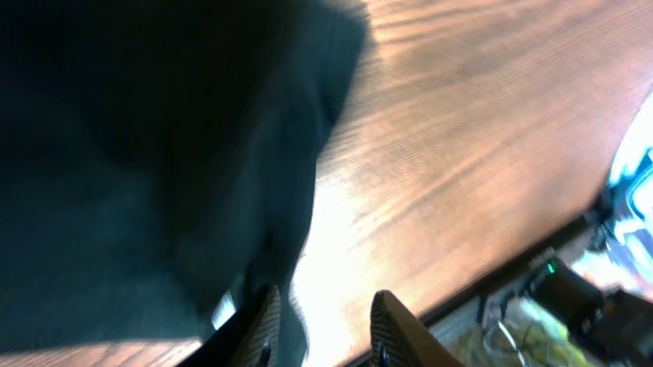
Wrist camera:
* **measured depth of the surface at (515, 222) (inches):** 15
* **distance camera to the surface at (184, 294) (inches):** 9
* **the surface at (20, 246) distance from lens (inches):** 6
* **measured depth of the surface at (427, 263) (inches):** 14
* **camera range gap the surface at (514, 270) over the surface at (363, 202) (inches):** 6
* **estimated depth of the surface at (441, 102) (inches):** 9
